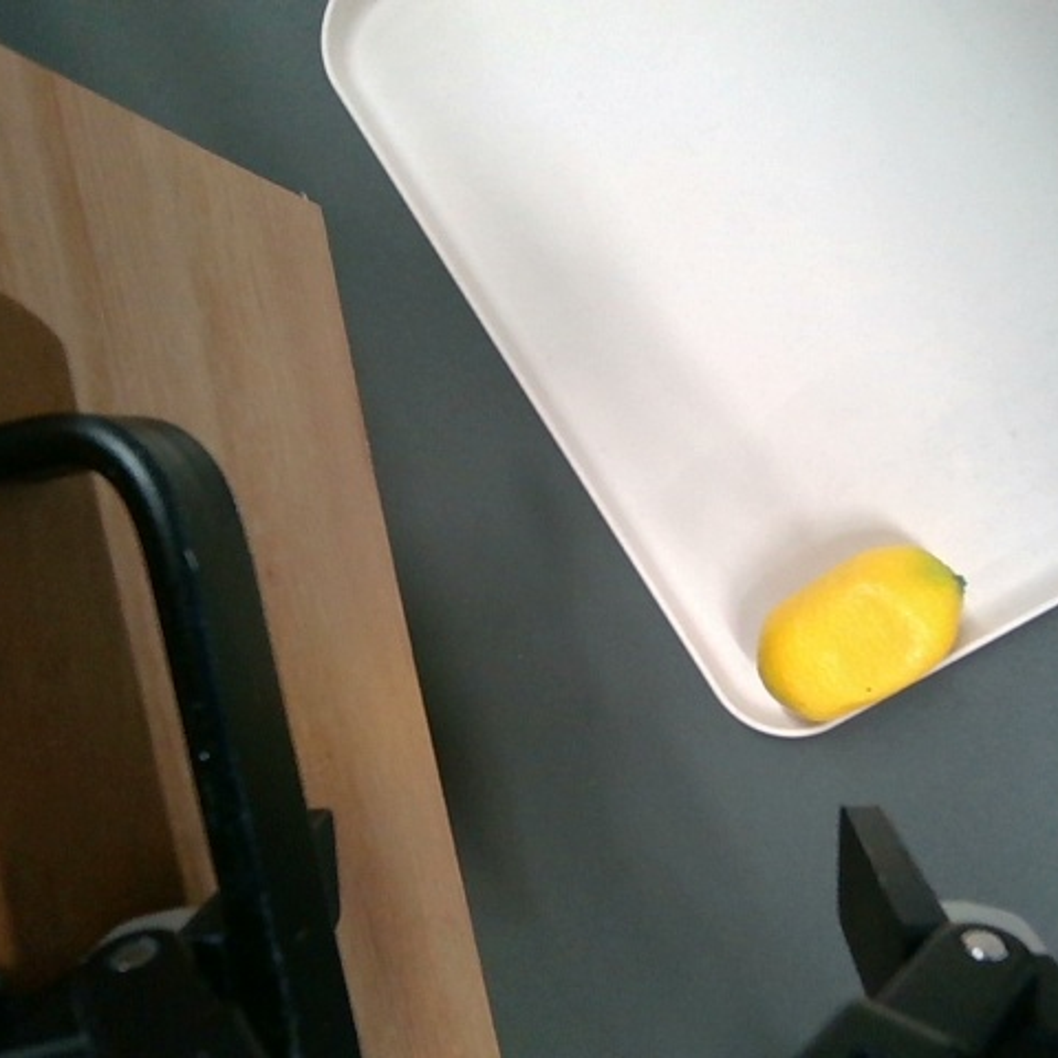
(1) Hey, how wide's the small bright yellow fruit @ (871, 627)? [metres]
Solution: Roughly 0.049 metres.
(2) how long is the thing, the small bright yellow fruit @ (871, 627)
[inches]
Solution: Roughly 3.2 inches.
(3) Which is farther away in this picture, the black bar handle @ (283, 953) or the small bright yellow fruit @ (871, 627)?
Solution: The small bright yellow fruit.
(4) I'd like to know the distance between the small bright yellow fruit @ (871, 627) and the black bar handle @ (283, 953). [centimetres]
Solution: Roughly 24.0 centimetres.
